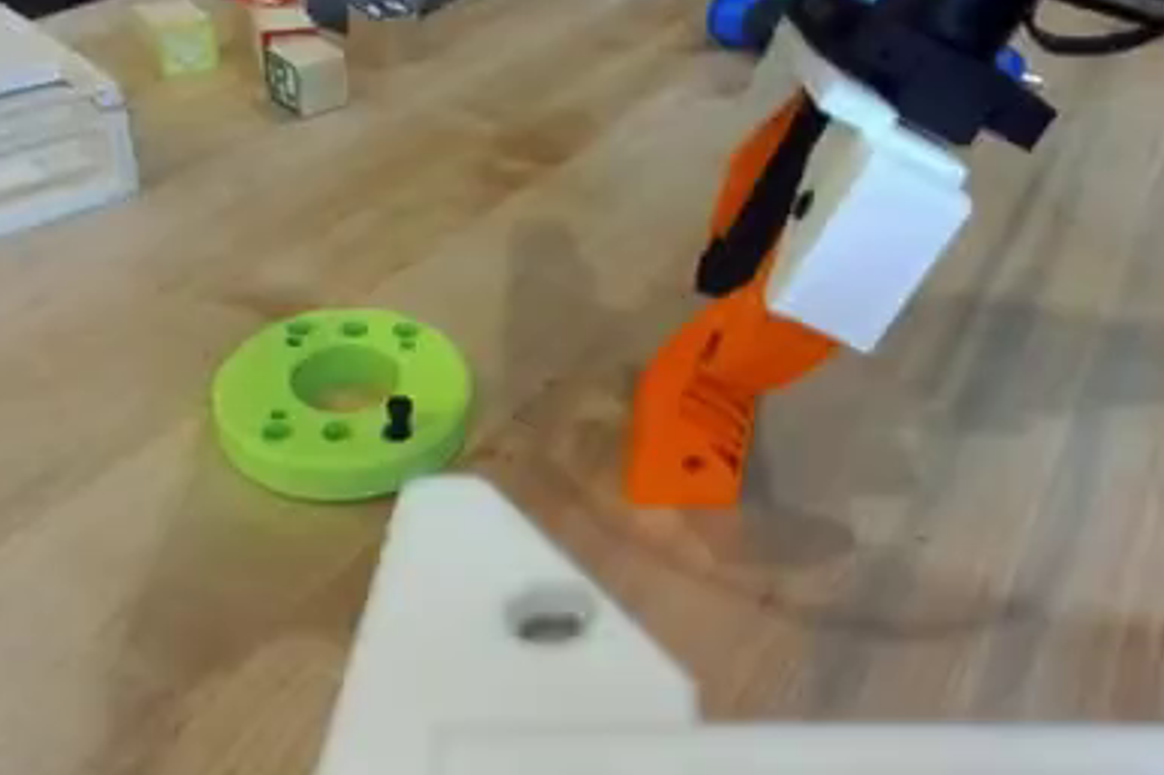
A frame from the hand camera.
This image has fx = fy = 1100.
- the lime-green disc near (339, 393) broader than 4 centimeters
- yes
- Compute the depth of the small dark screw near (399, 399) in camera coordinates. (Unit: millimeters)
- 374 millimeters.
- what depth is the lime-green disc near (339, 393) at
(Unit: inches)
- Around 16.1 inches.
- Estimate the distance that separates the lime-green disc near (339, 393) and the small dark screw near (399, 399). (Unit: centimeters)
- I'd say 4.7 centimeters.
